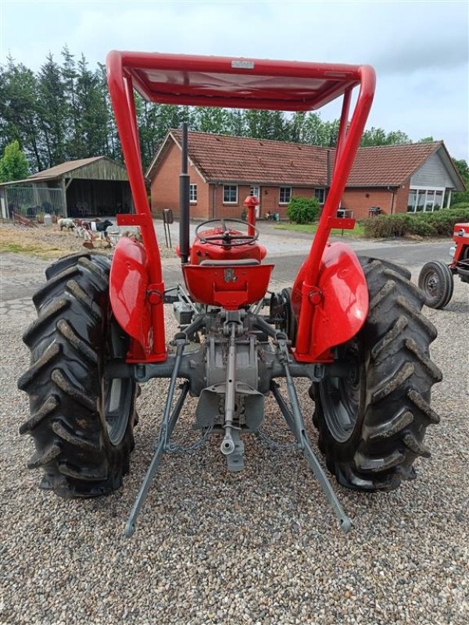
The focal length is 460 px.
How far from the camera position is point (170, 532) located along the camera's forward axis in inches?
86.1

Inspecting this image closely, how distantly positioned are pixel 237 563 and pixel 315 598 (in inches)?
13.9

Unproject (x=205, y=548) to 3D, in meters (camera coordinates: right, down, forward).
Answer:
(-0.13, 1.07, 2.09)

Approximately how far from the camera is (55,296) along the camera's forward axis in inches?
86.7

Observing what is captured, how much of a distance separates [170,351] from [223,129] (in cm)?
4830

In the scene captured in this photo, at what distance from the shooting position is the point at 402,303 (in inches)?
86.6

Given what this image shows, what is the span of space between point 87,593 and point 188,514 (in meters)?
0.59

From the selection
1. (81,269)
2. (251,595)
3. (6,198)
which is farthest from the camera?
(6,198)

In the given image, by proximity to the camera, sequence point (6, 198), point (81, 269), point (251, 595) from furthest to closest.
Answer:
point (6, 198), point (81, 269), point (251, 595)

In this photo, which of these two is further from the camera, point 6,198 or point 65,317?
point 6,198

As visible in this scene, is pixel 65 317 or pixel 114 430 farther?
pixel 114 430

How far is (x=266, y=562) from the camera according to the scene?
2.02 metres

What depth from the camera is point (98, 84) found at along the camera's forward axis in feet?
157

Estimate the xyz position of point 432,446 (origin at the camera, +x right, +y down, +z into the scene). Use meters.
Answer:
(1.30, 0.88, 3.04)

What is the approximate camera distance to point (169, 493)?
8.09 feet

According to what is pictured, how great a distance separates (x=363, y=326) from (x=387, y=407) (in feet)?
1.31

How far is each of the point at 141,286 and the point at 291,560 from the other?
1.45 meters

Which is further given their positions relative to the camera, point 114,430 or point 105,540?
point 114,430

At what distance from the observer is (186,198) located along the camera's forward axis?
3705 millimetres

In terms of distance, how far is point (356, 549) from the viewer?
2.10 m

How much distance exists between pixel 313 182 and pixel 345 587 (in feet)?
84.5

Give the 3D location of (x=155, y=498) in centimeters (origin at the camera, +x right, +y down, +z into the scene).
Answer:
(-41, 97, 242)

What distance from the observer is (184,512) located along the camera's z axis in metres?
2.32
